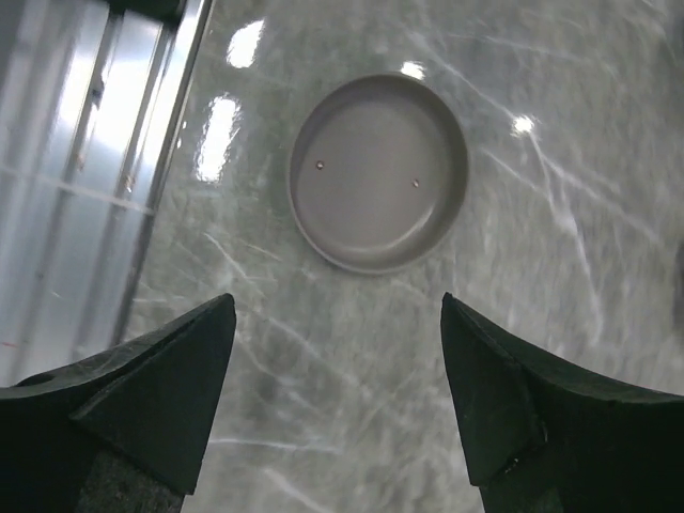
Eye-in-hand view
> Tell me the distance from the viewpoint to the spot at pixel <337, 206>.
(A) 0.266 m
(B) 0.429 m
A
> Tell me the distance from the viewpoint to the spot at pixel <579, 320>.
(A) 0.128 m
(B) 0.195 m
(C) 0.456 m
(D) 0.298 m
D
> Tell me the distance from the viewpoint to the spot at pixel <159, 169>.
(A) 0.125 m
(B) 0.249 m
B
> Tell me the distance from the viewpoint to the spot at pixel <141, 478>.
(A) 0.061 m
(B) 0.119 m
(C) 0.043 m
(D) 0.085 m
D
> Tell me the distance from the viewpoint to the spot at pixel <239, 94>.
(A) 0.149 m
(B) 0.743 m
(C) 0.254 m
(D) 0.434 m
C
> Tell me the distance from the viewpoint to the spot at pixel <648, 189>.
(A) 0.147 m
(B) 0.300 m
B
